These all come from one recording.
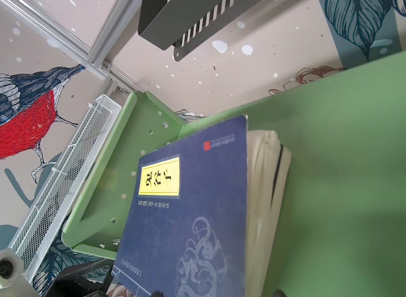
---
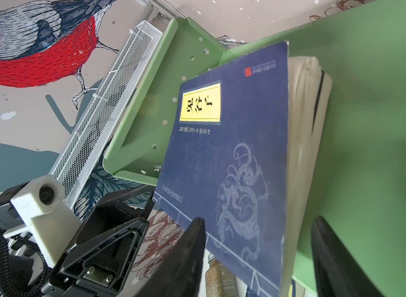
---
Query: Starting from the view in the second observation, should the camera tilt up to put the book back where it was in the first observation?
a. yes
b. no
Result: a. yes
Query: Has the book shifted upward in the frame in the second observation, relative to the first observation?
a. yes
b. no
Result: a. yes
